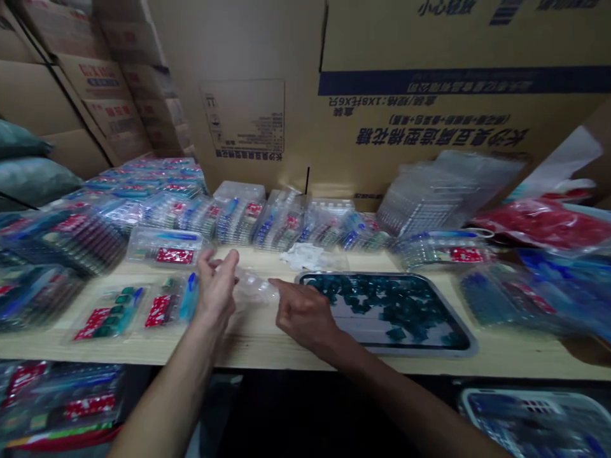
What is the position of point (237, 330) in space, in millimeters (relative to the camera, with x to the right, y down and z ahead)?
(-132, 260, 372)

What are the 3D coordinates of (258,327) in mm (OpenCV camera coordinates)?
(-96, 261, 391)

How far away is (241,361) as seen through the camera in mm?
326

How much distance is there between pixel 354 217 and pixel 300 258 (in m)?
0.226

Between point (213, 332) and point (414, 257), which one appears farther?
point (414, 257)

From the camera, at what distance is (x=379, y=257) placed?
58.6 cm

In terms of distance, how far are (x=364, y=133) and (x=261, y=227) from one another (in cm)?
44.4

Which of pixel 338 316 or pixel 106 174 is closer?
pixel 338 316

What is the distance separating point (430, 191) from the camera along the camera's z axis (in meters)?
0.504

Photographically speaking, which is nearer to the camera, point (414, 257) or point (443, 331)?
point (443, 331)

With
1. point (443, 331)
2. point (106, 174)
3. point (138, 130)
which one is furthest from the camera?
point (138, 130)

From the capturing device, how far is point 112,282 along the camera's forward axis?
0.440 m

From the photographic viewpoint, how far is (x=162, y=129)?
5.525 feet

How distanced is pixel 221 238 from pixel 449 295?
0.583m

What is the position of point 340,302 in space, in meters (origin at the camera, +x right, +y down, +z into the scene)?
(0.072, 0.211, 0.445)

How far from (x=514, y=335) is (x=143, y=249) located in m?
0.752

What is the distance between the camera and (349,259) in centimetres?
56.2

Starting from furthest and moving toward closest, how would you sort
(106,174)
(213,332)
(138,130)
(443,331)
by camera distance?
(138,130), (106,174), (443,331), (213,332)

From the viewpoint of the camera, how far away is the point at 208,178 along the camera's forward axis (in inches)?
29.72

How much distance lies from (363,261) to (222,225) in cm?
39.4

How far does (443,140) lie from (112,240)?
97.5cm

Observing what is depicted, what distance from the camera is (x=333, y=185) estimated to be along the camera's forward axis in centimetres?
72.1

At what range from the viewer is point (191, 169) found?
849 millimetres
